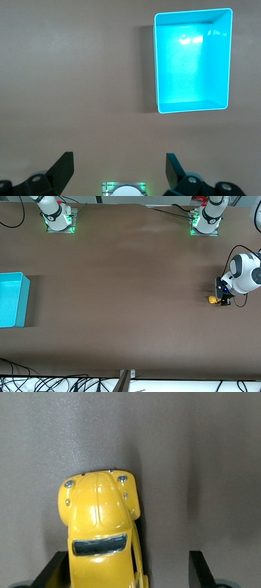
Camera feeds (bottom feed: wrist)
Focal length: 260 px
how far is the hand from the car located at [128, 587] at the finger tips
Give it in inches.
1.0
